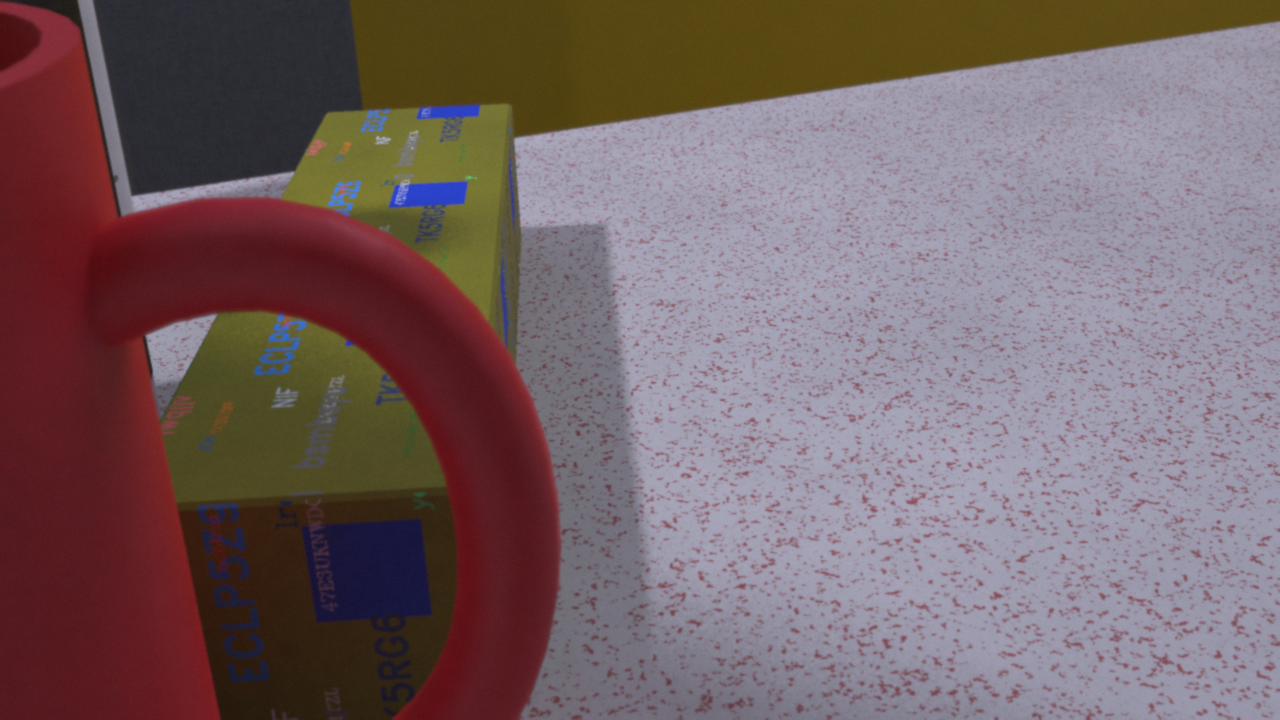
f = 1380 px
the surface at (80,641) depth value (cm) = 11.5
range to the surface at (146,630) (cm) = 12.4
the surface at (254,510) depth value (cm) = 17.4
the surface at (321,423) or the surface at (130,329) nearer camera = surface at (130,329)
